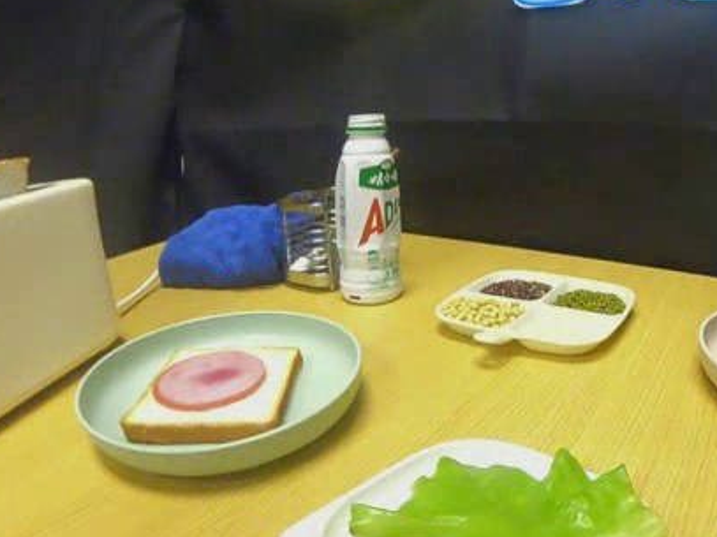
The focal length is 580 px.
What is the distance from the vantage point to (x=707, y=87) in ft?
1.666

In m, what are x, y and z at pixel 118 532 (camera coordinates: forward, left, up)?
(0.258, 0.143, -0.145)

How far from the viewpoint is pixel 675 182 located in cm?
56.7

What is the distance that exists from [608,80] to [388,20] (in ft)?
1.136

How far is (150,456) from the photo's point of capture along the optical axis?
0.278 m

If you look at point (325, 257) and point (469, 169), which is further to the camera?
point (469, 169)

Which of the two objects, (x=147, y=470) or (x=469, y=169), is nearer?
(x=147, y=470)

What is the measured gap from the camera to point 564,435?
0.994ft

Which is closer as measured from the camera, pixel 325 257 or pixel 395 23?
pixel 325 257

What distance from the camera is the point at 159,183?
50.35 inches

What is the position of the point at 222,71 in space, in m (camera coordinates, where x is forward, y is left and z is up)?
(1.045, 0.294, 0.426)

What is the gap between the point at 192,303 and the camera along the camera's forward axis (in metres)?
0.625

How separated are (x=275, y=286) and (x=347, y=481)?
390 millimetres

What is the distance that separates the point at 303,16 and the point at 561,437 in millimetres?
846

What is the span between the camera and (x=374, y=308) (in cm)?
55.3

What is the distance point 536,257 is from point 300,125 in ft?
1.606

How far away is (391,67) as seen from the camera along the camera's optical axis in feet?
2.561

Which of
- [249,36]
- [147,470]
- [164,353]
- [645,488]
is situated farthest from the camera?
[249,36]

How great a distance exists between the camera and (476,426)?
0.329 metres

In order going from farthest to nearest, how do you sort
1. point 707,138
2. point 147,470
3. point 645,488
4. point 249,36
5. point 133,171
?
point 133,171, point 249,36, point 707,138, point 147,470, point 645,488

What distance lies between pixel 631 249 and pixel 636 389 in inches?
13.78

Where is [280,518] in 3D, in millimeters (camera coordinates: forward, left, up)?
(259, 47, -134)

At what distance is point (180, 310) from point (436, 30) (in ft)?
1.657
